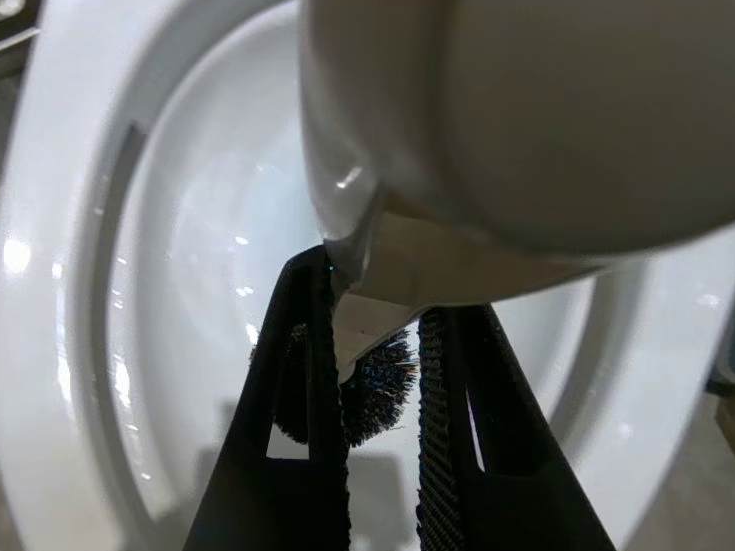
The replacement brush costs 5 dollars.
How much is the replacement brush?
5 dollars
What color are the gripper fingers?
Black
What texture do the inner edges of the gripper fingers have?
They have a rough, ridged texture.
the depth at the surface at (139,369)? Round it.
Looks like 36 cm.
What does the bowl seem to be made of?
It seems to be made of glossy ceramic or porcelain.
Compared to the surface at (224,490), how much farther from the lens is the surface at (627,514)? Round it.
That's about 24 cm.
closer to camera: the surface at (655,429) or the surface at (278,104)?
Looks like the surface at (655,429).
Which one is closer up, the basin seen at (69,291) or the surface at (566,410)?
The nearer one is the basin seen at (69,291).
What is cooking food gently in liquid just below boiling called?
Simmering
